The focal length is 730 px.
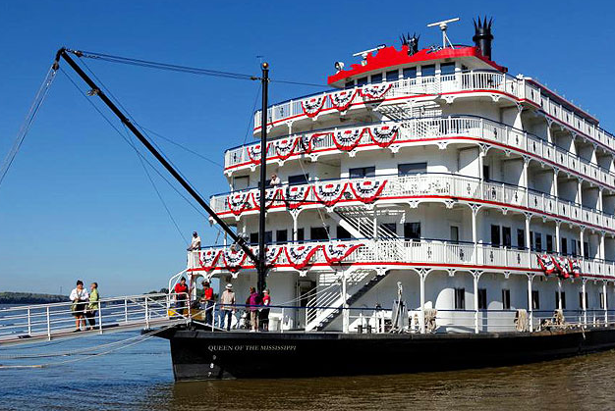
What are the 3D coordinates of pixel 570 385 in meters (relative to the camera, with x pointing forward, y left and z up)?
(21.84, -8.03, -5.53)

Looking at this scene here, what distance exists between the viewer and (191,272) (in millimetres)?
27136

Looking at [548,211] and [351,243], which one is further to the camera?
[548,211]

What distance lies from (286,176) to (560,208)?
1222 cm

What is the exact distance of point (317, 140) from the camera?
28.8 metres

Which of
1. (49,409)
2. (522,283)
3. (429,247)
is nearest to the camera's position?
(49,409)

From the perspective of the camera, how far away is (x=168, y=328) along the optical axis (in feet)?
71.9

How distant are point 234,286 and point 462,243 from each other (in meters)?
9.63

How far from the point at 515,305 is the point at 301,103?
12112 mm

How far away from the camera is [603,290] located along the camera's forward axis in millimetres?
35409

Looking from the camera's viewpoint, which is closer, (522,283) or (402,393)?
(402,393)

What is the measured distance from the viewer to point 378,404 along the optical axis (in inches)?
725

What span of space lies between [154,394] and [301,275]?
788cm

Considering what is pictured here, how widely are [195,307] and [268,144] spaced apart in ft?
31.1

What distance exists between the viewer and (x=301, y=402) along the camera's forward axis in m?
18.8

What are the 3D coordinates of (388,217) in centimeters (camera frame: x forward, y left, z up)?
(2679, -301, -44)

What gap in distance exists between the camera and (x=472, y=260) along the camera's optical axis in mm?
25640

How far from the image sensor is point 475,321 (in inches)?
1023

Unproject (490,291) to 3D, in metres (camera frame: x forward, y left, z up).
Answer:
(27.82, -7.10, -3.35)

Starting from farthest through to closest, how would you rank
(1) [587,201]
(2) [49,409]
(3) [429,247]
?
(1) [587,201] → (3) [429,247] → (2) [49,409]

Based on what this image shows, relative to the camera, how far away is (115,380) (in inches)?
1056

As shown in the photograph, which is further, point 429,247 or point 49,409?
point 429,247

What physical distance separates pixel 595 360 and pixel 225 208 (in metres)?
16.5
